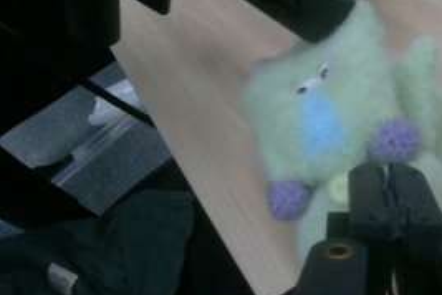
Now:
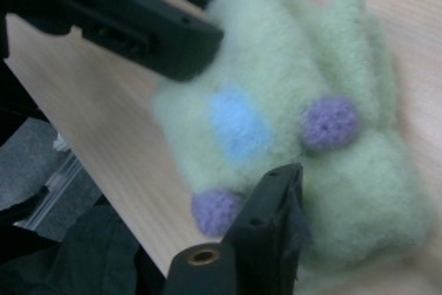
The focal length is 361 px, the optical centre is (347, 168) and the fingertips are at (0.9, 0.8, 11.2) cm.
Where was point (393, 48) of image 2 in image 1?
out of view
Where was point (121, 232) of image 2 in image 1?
[175, 217]
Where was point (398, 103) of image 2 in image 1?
out of view
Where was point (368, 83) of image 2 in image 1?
[429, 117]
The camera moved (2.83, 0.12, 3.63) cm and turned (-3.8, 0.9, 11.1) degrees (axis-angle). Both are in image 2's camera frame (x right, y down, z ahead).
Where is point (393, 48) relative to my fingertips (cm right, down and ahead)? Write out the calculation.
Same point in image 1: out of view, so can't triangulate
Estimated depth ≈ 14.7 cm
Right of the camera = (x − centre x) × depth / focal length = (393 − 347) × 14.7 / 361 = 1.9 cm
Down from the camera = (y − centre y) × depth / focal length = (48 − 168) × 14.7 / 361 = -4.9 cm
From the fingertips = (right, down, depth) − fingertips = (1.9, -4.9, 14.7) − (0.9, 0.8, 11.2) = (1.0, -5.7, 3.5) cm
Between the fingers? no
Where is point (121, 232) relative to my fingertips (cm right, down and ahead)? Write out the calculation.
Same point in image 1: (175, 217)
Lens distortion: small
Corrected for the turn = (175, 217) rotated by (3.8, -0.9, -11.1) degrees = (180, 226)
Parallax in x = 180 − 121 = 59 px
Pixels from centre = 180 − 347 = -167 px
Depth = (focal length × move right − pixels from centre × move ahead) / parallax = (361 × 2.83 − (-167) × 3.63) / 59 = (1021.63 − (-606.21)) / 59 = 1627.84 / 59 = 27.6 cm
Right of the camera ≈ -17.5 cm
Down from the camera ≈ 5.0 cm
From the fingertips = (right, down, depth) − fingertips = (-17.5, 5.0, 27.6) − (0.9, 0.8, 11.2) = (-18.4, 4.2, 16.4) cm
Between the fingers? no
